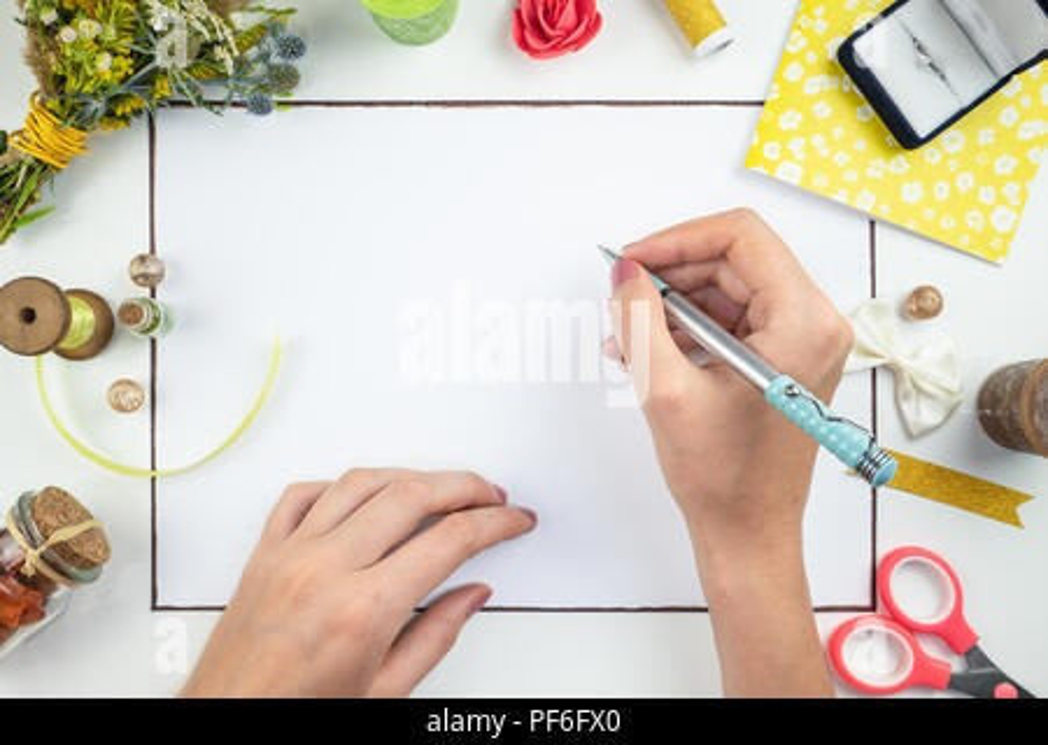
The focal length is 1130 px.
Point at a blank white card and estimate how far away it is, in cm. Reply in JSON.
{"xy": [457, 329], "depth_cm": 46.7}
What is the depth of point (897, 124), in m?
0.456
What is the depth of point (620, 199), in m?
0.467
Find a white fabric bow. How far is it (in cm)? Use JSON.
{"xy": [909, 366], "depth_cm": 45.8}
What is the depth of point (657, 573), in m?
0.465
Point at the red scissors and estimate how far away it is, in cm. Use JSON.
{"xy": [909, 643], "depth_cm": 45.5}
